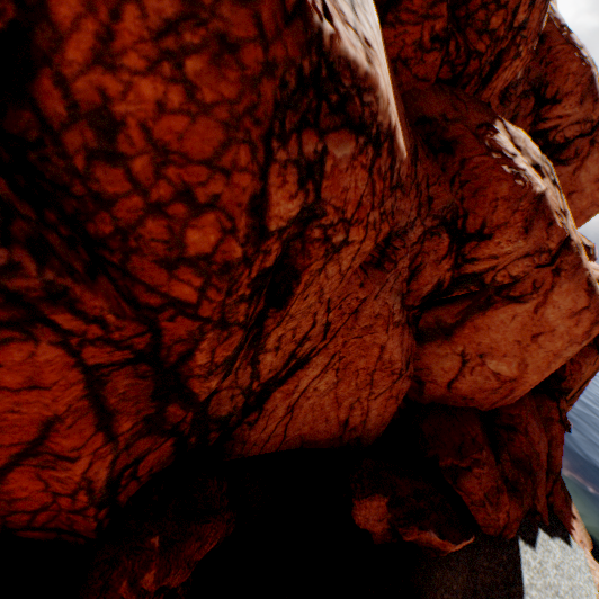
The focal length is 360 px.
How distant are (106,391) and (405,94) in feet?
48.3

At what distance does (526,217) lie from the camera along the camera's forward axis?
15.5 m

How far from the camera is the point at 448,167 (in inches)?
572

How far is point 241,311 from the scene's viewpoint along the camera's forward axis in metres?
6.45

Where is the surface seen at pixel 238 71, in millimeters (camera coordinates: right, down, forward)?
(-788, -2873, 4668)

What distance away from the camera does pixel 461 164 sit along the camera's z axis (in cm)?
1457

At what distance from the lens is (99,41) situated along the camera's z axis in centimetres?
429

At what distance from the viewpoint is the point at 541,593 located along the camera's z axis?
58.0 feet

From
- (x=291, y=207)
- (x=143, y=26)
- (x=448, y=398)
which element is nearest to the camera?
(x=143, y=26)

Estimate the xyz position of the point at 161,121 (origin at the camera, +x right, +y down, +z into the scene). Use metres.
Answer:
(-1.79, -2.29, 4.69)

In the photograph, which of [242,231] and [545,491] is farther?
[545,491]

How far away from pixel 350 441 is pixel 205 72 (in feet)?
47.2

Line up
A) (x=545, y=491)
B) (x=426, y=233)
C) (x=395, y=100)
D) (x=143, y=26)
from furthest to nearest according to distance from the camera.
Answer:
(x=545, y=491) > (x=426, y=233) > (x=395, y=100) > (x=143, y=26)

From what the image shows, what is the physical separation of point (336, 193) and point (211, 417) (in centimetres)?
618

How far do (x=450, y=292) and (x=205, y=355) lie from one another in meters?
12.5

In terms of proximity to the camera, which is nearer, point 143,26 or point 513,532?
point 143,26

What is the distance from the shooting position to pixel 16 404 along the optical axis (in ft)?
17.2

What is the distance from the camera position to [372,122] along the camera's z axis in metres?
6.81

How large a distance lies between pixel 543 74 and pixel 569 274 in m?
13.6

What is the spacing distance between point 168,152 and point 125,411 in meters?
4.71

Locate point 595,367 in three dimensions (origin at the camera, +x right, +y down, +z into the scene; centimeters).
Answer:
(2335, 547, 2927)

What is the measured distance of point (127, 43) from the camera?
4347mm

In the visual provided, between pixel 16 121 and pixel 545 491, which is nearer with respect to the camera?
pixel 16 121
